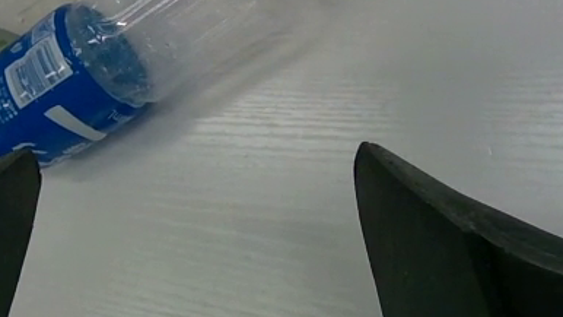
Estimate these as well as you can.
Which side of the frame should the arm head for if it wants to avoid the blue-labelled bottle seen at x=127, y=46: left or right?
right
Would the horizontal pixel coordinate of the centre be smaller than that of the blue-labelled bottle seen at x=127, y=46?
no
